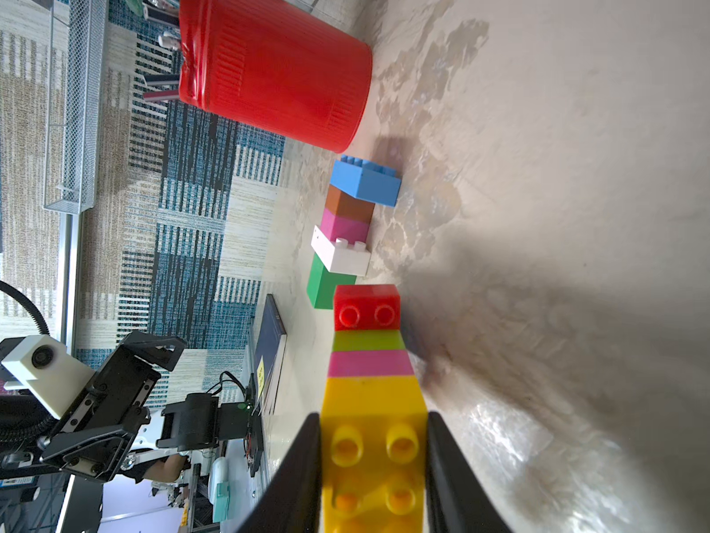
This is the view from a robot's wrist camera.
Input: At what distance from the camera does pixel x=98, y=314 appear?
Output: Approximately 30.7in.
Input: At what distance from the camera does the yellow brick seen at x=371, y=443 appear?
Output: Approximately 3.2in.
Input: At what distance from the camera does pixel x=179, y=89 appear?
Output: Approximately 10.2in.
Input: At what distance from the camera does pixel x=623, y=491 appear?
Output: Approximately 3.2in.
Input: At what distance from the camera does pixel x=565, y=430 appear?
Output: Approximately 3.9in.
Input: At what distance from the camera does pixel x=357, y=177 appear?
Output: Approximately 8.1in.
